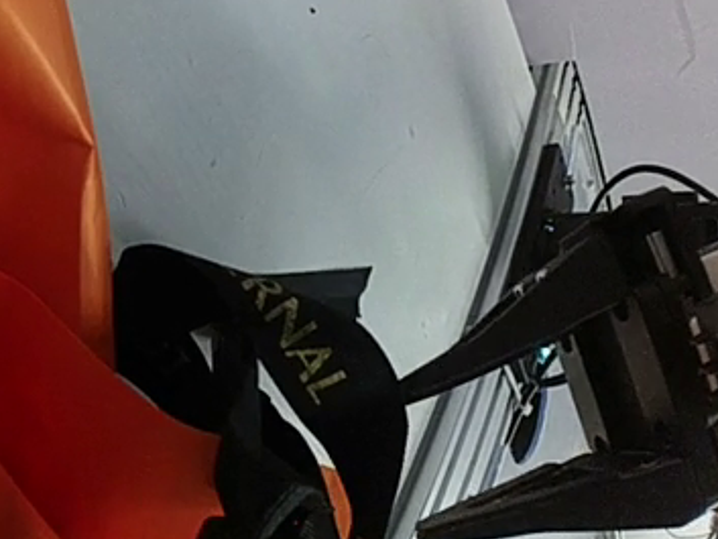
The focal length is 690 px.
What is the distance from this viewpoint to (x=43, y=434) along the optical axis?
0.11 meters

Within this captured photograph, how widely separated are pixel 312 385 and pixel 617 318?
0.10m

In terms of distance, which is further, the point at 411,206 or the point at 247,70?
the point at 411,206

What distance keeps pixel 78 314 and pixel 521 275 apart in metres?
0.41

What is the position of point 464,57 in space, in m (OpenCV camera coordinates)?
(0.073, -0.139, 0.445)

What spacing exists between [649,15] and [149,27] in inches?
18.51

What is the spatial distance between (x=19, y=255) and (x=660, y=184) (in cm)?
64.6

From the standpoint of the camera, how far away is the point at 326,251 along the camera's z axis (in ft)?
1.00

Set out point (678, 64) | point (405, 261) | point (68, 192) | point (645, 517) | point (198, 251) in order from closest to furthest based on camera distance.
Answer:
point (68, 192)
point (645, 517)
point (198, 251)
point (405, 261)
point (678, 64)

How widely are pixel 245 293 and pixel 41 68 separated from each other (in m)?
0.07

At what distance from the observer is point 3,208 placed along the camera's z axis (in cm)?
10.3

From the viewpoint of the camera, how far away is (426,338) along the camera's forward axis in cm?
39.2

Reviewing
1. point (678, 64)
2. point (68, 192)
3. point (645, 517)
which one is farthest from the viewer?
point (678, 64)

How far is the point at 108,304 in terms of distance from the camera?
116 millimetres

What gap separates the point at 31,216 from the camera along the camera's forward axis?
0.339ft

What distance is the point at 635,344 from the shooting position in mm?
192

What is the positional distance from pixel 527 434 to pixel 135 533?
1.457 ft

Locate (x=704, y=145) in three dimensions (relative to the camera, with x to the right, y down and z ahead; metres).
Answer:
(0.340, -0.110, 0.613)

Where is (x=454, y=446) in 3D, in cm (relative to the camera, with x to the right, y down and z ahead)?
(5.9, 10.6, 40.6)

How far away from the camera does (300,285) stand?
285mm

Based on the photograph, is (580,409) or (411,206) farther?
(411,206)

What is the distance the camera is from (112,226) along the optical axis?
0.20 metres
